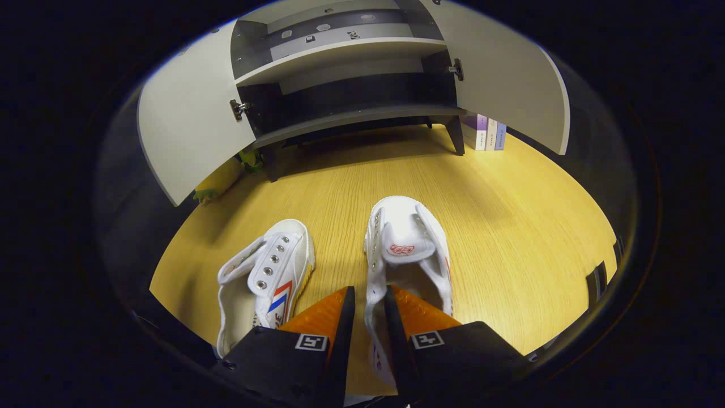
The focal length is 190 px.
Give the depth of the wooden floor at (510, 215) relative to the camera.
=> It's 206 mm away.
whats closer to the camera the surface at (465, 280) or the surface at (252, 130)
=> The surface at (465, 280) is the nearer one.
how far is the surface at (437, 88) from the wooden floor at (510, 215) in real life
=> My estimate is 397 mm.
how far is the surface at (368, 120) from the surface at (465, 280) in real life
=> Around 331 mm.
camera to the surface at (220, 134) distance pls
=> About 225 mm from the camera.
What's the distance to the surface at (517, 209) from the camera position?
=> It's about 210 mm away.
